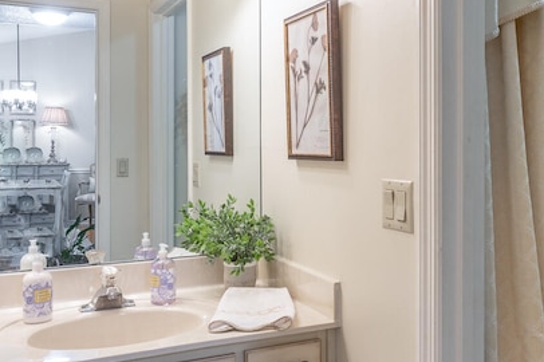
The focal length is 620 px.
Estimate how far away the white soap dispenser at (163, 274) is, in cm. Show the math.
Opposite edges: (163, 243), (163, 305)
True size ≈ 19.6 cm
Size in the image = 305 - 243 = 62 px
Distance from the camera = focal length * true size / size in the image = 620 * 19.6 / 62 = 196.0 cm
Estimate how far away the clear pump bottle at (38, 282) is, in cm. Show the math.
Opposite edges: (34, 241), (36, 323)
True size ≈ 23.3 cm
Size in the image = sqrt((36 - 34)^2 + (323 - 241)^2) = 82 px
Distance from the camera = focal length * true size / size in the image = 620 * 23.3 / 82 = 176.2 cm
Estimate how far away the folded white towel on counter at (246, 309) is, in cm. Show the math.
Opposite edges: (214, 310), (295, 309)
True size ≈ 22.8 cm
Size in the image = sqrt((295 - 214)^2 + (310 - 309)^2) = 81 px
Distance from the camera = focal length * true size / size in the image = 620 * 22.8 / 81 = 174.5 cm
